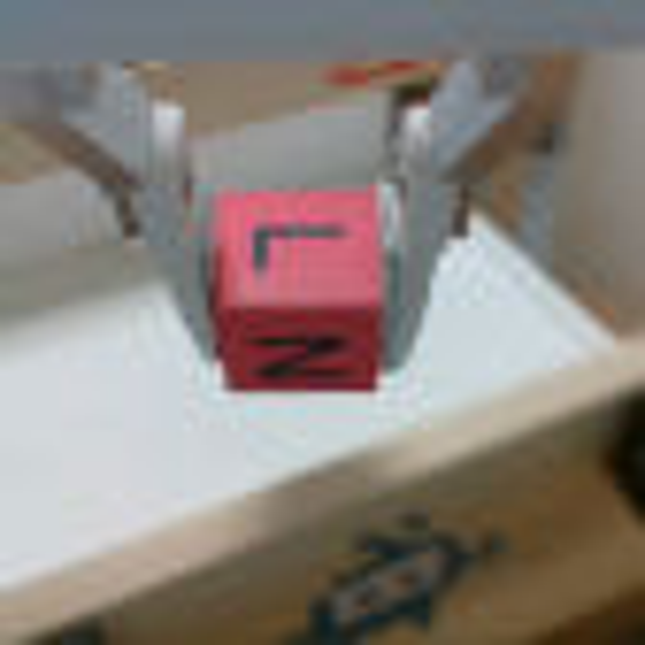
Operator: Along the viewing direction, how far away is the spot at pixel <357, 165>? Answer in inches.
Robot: roughly 17.8 inches
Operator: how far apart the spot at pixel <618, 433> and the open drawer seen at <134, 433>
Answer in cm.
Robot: roughly 18.5 centimetres
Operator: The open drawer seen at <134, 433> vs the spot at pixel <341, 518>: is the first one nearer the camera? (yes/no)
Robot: no
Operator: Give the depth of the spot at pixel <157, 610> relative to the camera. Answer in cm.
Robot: roughly 22.1 centimetres
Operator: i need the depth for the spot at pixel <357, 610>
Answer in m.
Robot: roughly 0.255 metres
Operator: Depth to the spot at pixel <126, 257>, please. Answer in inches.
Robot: roughly 16.1 inches
